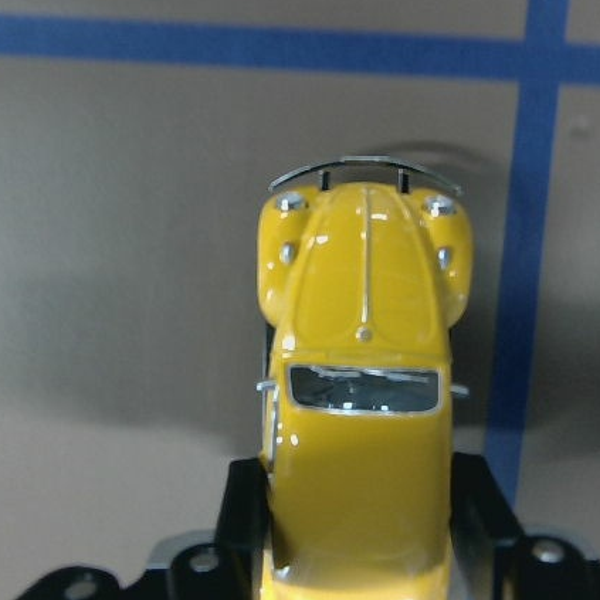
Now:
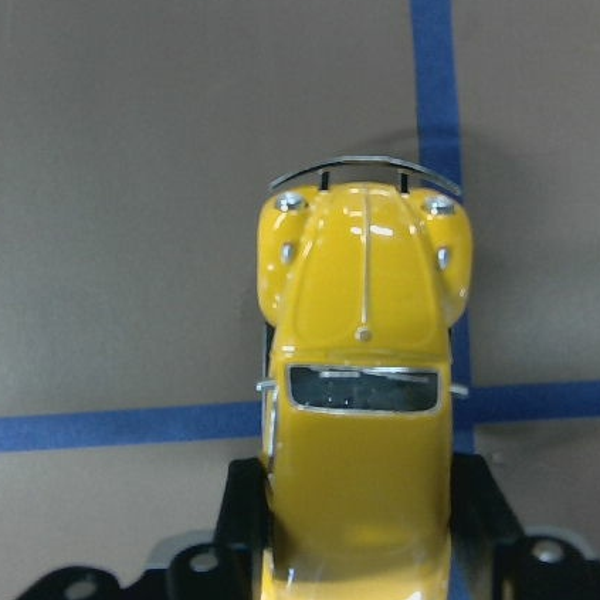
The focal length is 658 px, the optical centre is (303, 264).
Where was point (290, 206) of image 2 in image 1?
moved
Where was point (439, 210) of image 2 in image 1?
moved
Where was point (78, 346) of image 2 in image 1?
out of view
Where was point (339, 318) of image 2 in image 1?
moved
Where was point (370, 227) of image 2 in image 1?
moved
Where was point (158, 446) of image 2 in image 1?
[212, 76]
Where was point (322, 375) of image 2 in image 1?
moved
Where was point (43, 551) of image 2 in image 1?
[72, 182]
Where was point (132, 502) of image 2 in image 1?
[176, 138]
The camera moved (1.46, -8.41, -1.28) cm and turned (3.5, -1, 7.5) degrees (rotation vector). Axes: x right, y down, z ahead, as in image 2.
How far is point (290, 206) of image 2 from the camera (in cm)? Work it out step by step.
In image 1: it moved, so can't triangulate
Estimated depth: about 14.3 cm
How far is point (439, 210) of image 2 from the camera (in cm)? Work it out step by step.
In image 1: it moved, so can't triangulate
Estimated depth: about 14.1 cm
